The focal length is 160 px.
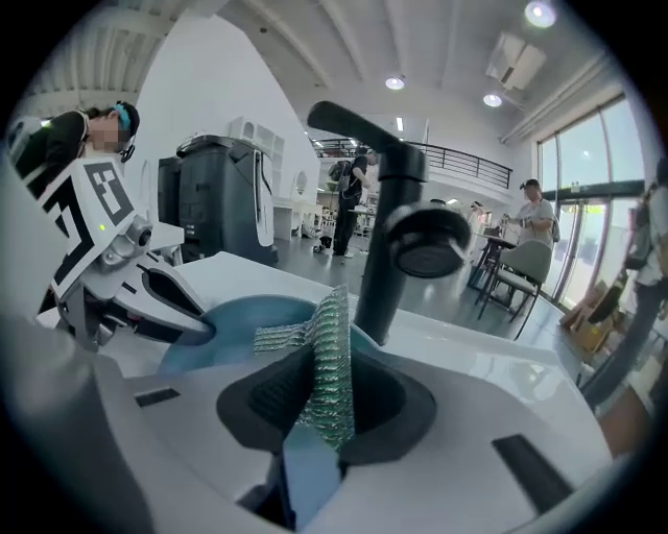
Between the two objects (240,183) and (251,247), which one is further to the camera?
(251,247)

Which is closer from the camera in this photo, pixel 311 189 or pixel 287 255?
pixel 287 255

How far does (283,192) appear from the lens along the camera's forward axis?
2.75 metres

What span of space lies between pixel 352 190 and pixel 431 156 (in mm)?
4589

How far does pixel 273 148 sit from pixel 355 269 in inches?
92.64

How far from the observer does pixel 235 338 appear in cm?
13.9

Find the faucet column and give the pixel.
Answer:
(392,241)

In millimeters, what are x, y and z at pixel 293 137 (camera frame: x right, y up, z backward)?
(-765, 2673, -2566)

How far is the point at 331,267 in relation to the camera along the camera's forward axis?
1.74 m

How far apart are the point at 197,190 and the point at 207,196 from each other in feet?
0.31

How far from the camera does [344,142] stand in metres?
4.86

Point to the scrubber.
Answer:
(328,355)

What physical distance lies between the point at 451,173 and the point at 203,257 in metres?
6.18

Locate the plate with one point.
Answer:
[235,319]

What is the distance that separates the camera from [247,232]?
3.387ft

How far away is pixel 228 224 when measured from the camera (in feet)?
2.83

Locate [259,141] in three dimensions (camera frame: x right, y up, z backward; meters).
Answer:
(-1.072, 1.902, -1.819)

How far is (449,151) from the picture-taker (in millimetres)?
3623

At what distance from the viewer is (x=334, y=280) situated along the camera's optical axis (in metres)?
1.46

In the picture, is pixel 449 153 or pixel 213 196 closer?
pixel 213 196
